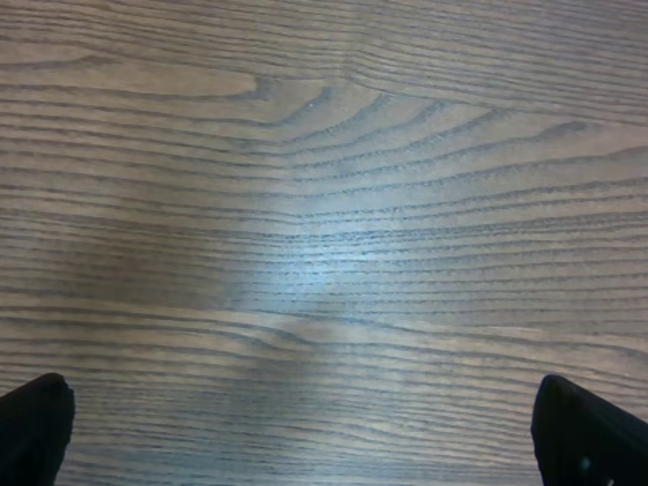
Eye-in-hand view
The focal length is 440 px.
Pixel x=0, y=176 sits eight inches from the camera.
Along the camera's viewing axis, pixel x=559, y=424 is three inches out.
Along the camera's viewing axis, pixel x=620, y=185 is ten inches out.
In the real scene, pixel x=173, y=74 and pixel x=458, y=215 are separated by seven inches, point to point.
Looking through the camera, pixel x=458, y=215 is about ten inches away.
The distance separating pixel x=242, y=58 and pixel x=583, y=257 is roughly nine inches.
